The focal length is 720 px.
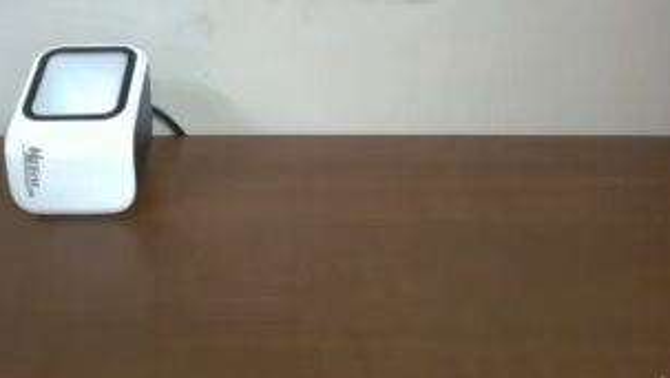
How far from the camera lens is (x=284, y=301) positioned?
41.2 centimetres

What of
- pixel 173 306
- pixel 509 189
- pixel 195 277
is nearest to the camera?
pixel 173 306

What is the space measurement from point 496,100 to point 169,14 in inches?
11.12

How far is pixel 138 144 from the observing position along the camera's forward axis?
501 mm

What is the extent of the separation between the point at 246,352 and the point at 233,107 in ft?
0.975

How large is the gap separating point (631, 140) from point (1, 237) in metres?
0.508

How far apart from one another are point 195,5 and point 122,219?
0.194 m

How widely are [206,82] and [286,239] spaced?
200 mm

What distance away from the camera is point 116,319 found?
392 mm

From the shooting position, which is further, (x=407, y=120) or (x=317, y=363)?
(x=407, y=120)

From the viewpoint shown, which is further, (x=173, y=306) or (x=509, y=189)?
(x=509, y=189)

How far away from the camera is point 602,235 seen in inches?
19.22

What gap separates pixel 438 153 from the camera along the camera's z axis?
1.973ft

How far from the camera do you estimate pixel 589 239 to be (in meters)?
0.482

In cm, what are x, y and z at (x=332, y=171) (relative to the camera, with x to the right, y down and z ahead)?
(-0.3, -1.4, 56.8)

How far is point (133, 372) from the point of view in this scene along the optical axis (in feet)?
1.164

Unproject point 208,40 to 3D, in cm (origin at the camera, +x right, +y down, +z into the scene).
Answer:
(-10.5, -12.2, 59.2)

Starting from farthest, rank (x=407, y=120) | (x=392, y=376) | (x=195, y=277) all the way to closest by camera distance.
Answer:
1. (x=407, y=120)
2. (x=195, y=277)
3. (x=392, y=376)

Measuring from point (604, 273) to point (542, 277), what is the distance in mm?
38

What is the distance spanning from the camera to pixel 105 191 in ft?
1.593

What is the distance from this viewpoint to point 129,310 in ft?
1.314

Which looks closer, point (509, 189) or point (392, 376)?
point (392, 376)

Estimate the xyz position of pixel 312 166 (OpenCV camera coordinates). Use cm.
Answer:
(-1.9, -1.7, 57.5)
